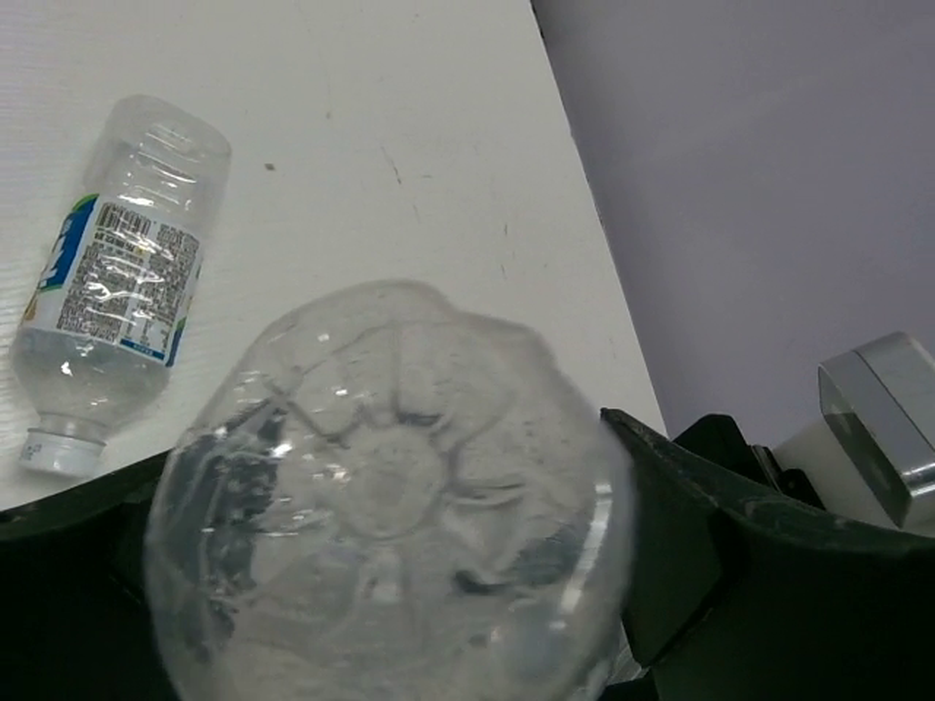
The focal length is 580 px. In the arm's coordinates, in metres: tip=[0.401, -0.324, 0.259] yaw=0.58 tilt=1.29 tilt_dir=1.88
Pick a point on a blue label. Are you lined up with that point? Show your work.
Blue label: pixel (60, 263)
Spot straight below the gripper: (163, 477)
Offset right in the picture ≈ -0.072 m
Offset up in the picture ≈ 0.088 m
Picture right, in the arm's axes = (cos(yaw), sin(yaw)) = (cos(0.58), sin(0.58)) = (0.836, 0.548)
Picture up, in the arm's axes = (-sin(yaw), cos(yaw)) = (-0.548, 0.836)
Move = offset right * picture right + offset up * picture up = -0.072 * (0.836, 0.548) + 0.088 * (-0.548, 0.836) = (-0.108, 0.034) m
New position = tip + move = (0.401, -0.324) + (-0.108, 0.034) = (0.293, -0.290) m
Length of the move = sqrt((-0.108)^2 + 0.034^2) = 0.113 m
Lined up (within 0.02 m)? 0.113 >= 0.02, so no
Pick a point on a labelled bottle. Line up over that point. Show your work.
Labelled bottle: pixel (95, 343)
Spot straight below the gripper: (163, 477)
Offset right in the picture ≈ -0.053 m
Offset up in the picture ≈ 0.052 m
Picture right, in the arm's axes = (cos(yaw), sin(yaw)) = (cos(0.58), sin(0.58)) = (0.836, 0.548)
Picture up, in the arm's axes = (-sin(yaw), cos(yaw)) = (-0.548, 0.836)
Move = offset right * picture right + offset up * picture up = -0.053 * (0.836, 0.548) + 0.052 * (-0.548, 0.836) = (-0.073, 0.014) m
New position = tip + move = (0.401, -0.324) + (-0.073, 0.014) = (0.328, -0.310) m
Length of the move = sqrt((-0.073)^2 + 0.014^2) = 0.074 m
Lined up to begin with (within 0.02 m)? 0.074 >= 0.02, so no
